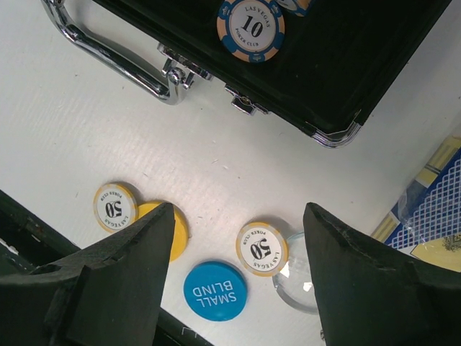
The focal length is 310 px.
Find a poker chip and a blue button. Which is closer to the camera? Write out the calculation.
Poker chip: at (249, 21), depth ≈ 17.2 cm
Blue button: at (215, 285), depth ≈ 23.7 cm
Depths: 17.2 < 23.7
Closer to the camera: poker chip
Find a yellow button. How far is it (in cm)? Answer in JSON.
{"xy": [181, 228], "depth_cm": 23.2}
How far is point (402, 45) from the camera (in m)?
0.155
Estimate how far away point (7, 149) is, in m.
0.248
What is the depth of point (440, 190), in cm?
17.9
